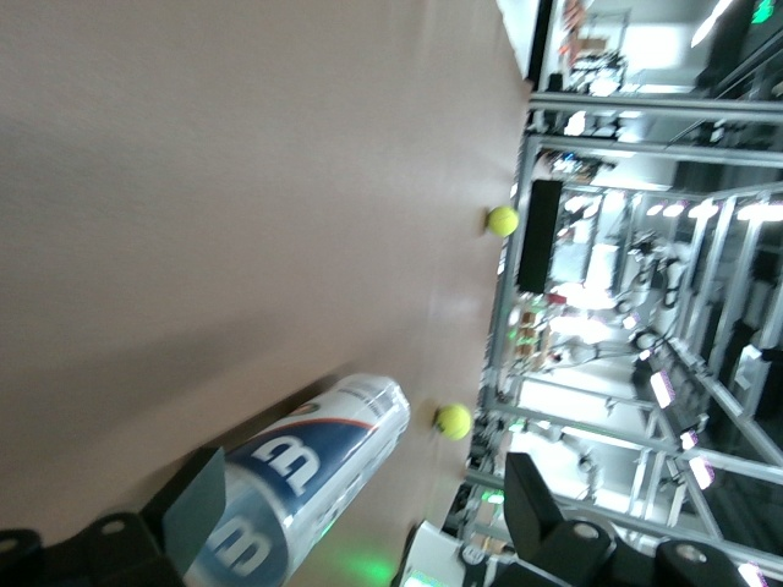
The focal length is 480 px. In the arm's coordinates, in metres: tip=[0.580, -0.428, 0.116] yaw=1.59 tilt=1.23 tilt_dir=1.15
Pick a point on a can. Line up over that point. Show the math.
Can: at (295, 477)
Going straight down, the gripper lands at: (108, 397)
Gap right in the image ≈ 0.051 m
Gap up in the image ≈ -0.084 m
Image right, in the arm's axes = (cos(yaw), sin(yaw)) = (cos(1.59), sin(1.59)) = (-0.019, 1.000)
Image up, in the arm's axes = (-sin(yaw), cos(yaw)) = (-1.000, -0.019)
Move = gap right × image right + gap up × image up = 0.051 × (-0.019, 1.000) + (-0.084) × (-1.000, -0.019) = (0.083, 0.053) m
Goal = tip + move = (0.580, -0.428) + (0.083, 0.053) = (0.663, -0.375) m
Distance to move = √(0.083² + 0.053²) = 0.098 m
Lined up before moving (within 0.02 m)? 0.098 ≥ 0.02, so no
